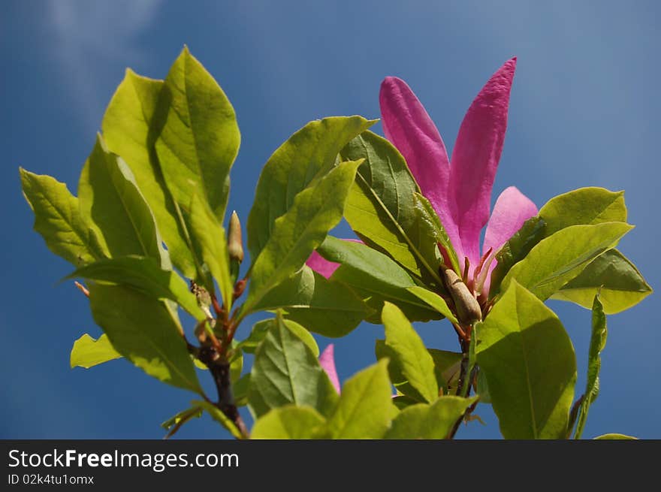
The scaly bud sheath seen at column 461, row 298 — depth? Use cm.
It's roughly 38.7cm from the lens.

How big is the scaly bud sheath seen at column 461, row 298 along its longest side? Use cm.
Probably 2.6cm.

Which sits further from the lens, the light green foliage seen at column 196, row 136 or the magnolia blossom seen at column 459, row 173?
I think the magnolia blossom.

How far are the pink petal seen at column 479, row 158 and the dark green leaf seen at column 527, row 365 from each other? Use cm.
Roughly 10.3cm.

